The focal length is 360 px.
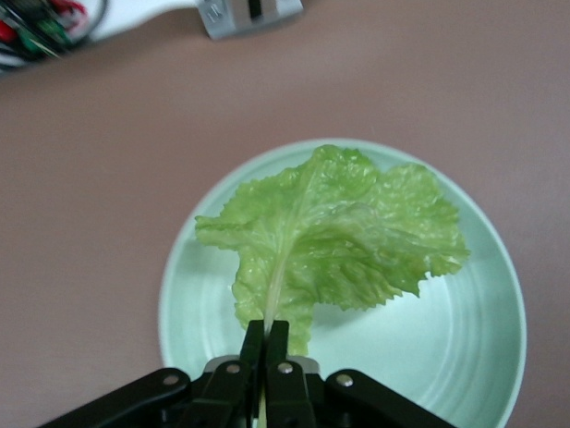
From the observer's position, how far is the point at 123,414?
9.5 centimetres

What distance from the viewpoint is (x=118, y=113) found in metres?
0.271

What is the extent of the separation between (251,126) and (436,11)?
0.184 m

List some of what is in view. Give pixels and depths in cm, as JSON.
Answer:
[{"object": "lettuce", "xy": [338, 235], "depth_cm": 15.7}, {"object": "plate", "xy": [454, 350], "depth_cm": 20.3}]

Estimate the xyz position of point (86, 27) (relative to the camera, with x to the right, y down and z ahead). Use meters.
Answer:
(-0.159, -0.150, 0.290)

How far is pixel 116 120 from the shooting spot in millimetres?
269

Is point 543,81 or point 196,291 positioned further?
point 543,81

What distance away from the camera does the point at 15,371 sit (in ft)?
0.702

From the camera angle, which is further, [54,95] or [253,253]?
[54,95]

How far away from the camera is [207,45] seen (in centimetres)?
29.0

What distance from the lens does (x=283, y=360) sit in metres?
0.124

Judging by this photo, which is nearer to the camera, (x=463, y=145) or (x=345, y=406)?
(x=345, y=406)

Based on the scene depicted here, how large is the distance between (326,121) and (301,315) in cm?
15.3

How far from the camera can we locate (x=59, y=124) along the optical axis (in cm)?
27.0

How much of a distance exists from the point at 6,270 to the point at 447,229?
26.9 centimetres

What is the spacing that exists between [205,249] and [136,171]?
0.085 metres

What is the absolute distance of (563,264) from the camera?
0.223 m

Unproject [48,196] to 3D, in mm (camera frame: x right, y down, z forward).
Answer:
(-165, -12, 251)
